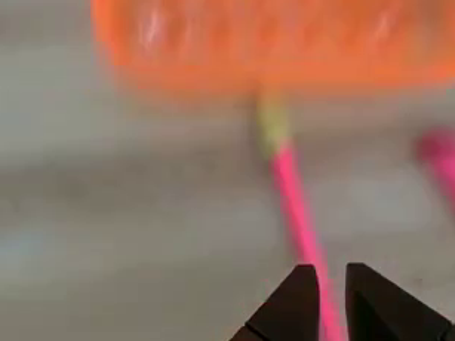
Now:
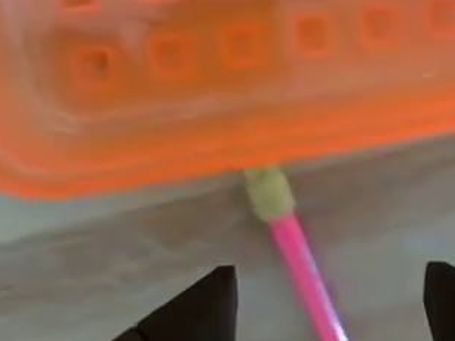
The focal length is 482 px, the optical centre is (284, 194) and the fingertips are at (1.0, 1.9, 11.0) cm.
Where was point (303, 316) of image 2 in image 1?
[287, 231]
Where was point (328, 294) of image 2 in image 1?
[308, 218]
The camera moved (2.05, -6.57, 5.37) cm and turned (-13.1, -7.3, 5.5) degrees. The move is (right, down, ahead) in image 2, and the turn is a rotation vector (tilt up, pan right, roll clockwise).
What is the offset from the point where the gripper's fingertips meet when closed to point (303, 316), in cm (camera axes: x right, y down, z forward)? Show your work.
In image 1: (287, 231)
Lens distortion: small
Without the rotation = (287, 231) rotated by (13.1, 7.3, -5.5) degrees = (348, 117)
Disparity in y = 117 - 316 = -199 px
Pixels from centre = 117 - 194 = -77 px
Depth = (focal length * move down - pixels from centre * move ahead) / disparity = (482 * (-6.57) - (-77) * 5.37) / (-199) = (-3166.74 - (-413.49)) / (-199) = -2753.25 / (-199) = 13.8 cm
Right of the camera = (x - centre x) * depth / focal length = (303 - 284) * 13.8 / 482 = 0.5 cm
Down from the camera = (y - centre y) * depth / focal length = (316 - 194) * 13.8 / 482 = 3.5 cm
Offset = (right, down, depth) - fingertips = (0.5, 3.5, 13.8) - (1.0, 1.9, 11.0) = (-0.5, 1.6, 2.8) cm
Between the fingers? no
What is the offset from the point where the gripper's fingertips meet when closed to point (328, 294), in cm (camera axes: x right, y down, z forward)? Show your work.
In image 1: (308, 218)
Lens distortion: small
Without the rotation = (308, 218) rotated by (13.1, 7.3, -5.5) degrees = (368, 101)
Disparity in y = 101 - 294 = -193 px
Pixels from centre = 101 - 194 = -93 px
Depth = (focal length * move down - pixels from centre * move ahead) / disparity = (482 * (-6.57) - (-93) * 5.37) / (-193) = (-3166.74 - (-499.41)) / (-193) = -2667.33 / (-193) = 13.8 cm
Right of the camera = (x - centre x) * depth / focal length = (328 - 284) * 13.8 / 482 = 1.3 cm
Down from the camera = (y - centre y) * depth / focal length = (294 - 194) * 13.8 / 482 = 2.9 cm
Offset = (right, down, depth) - fingertips = (1.3, 2.9, 13.8) - (1.0, 1.9, 11.0) = (0.3, 1.0, 2.8) cm
Between the fingers? no
